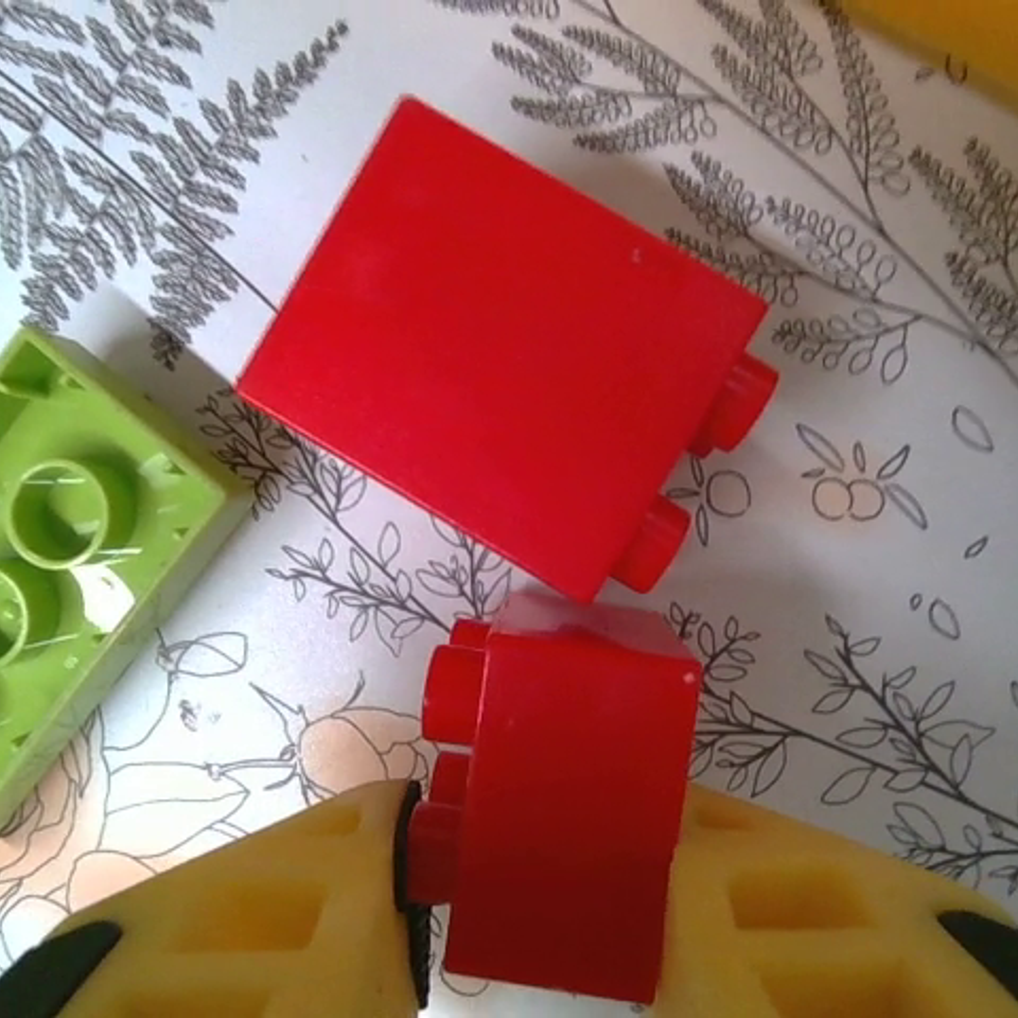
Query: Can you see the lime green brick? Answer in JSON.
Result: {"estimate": true}
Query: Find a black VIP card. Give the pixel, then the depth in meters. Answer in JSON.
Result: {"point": null, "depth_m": null}
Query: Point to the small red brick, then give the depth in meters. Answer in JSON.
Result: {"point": [575, 785], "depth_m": 0.073}
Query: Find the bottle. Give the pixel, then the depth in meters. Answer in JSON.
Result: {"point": null, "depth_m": null}
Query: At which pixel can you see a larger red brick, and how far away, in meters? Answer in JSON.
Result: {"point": [501, 370], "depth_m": 0.074}
